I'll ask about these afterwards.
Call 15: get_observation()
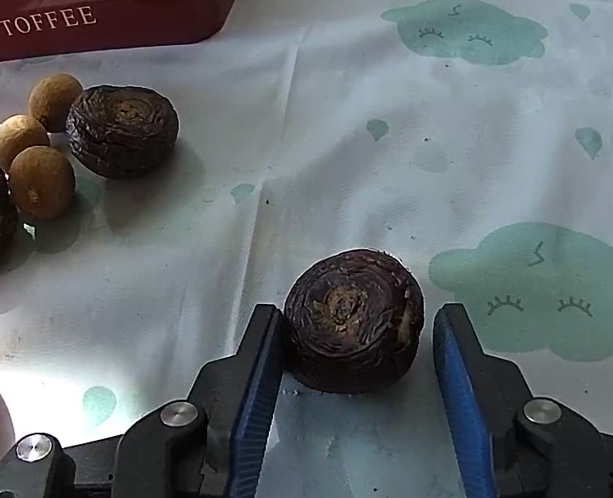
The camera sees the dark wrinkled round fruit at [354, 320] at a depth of eleven centimetres.
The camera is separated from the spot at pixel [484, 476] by seven centimetres.
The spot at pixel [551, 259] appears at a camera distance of thirteen centimetres.
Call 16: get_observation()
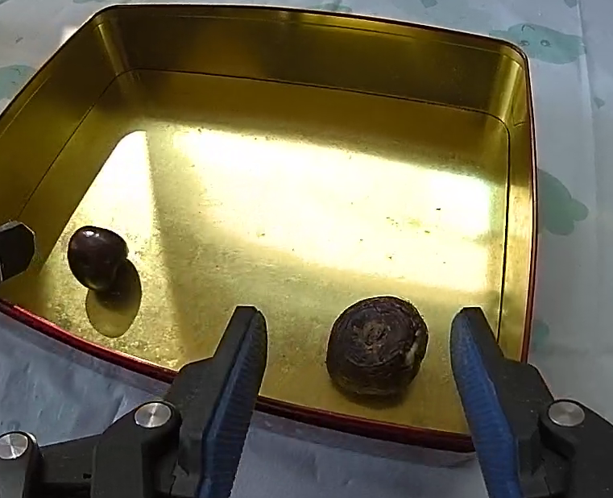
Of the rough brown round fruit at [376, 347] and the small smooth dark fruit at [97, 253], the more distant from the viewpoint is the small smooth dark fruit.
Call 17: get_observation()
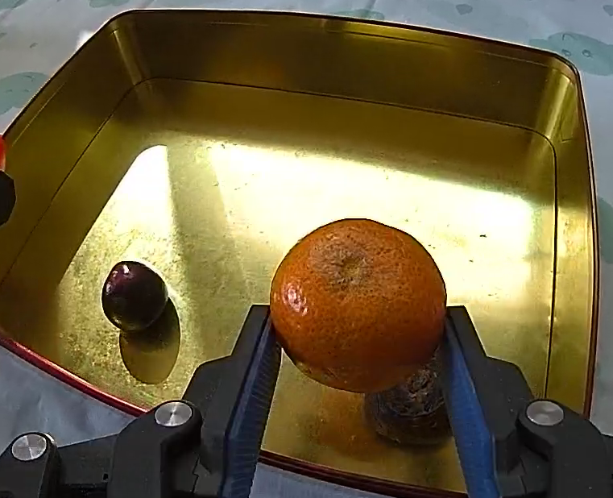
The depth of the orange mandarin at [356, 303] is ten centimetres.
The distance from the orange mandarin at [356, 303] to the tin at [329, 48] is fifteen centimetres.
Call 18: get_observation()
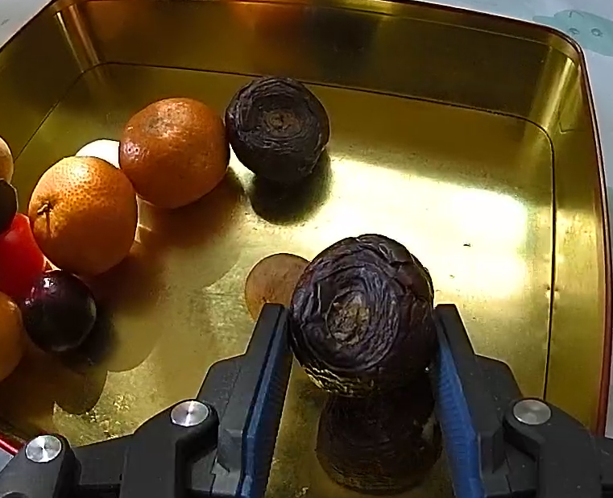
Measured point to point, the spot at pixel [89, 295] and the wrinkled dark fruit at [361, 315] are ten centimetres apart.
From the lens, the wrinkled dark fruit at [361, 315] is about eleven centimetres away.
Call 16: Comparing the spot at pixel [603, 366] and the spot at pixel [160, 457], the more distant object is the spot at pixel [603, 366].
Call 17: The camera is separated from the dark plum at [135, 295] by eighteen centimetres.
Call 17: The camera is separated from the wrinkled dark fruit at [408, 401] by fourteen centimetres.
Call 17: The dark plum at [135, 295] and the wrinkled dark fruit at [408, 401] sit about ten centimetres from each other.
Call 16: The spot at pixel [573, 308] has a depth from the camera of eighteen centimetres.
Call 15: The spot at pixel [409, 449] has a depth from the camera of eleven centimetres.
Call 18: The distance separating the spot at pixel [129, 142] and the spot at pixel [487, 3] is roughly twenty-one centimetres.
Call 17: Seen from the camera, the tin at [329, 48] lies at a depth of twenty-two centimetres.
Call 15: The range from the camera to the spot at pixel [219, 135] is seventeen centimetres.
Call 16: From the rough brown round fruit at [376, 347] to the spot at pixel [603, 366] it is nine centimetres.
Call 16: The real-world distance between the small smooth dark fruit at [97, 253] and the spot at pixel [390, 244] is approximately twelve centimetres.
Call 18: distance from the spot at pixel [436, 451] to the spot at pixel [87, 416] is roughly eleven centimetres
